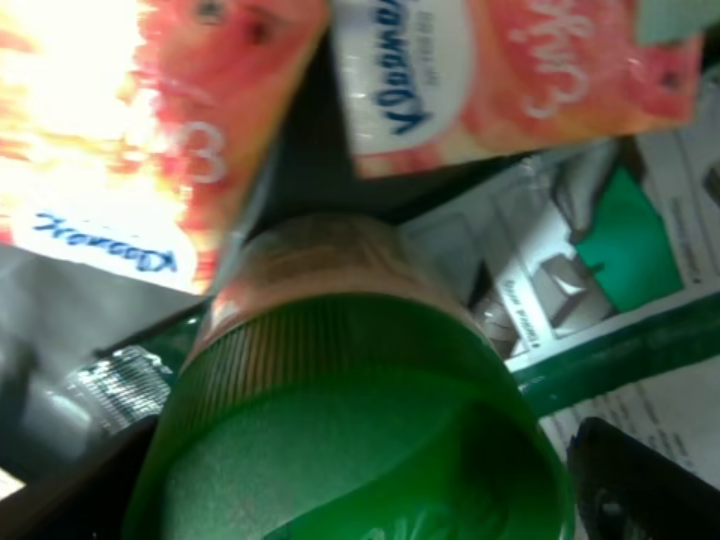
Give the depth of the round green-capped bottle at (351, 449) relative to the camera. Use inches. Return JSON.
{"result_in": 2.7}
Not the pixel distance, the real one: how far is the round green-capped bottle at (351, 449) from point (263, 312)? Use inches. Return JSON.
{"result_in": 1.0}
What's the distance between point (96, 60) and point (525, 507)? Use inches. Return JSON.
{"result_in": 3.9}
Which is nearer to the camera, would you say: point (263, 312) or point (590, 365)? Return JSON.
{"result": "point (263, 312)"}
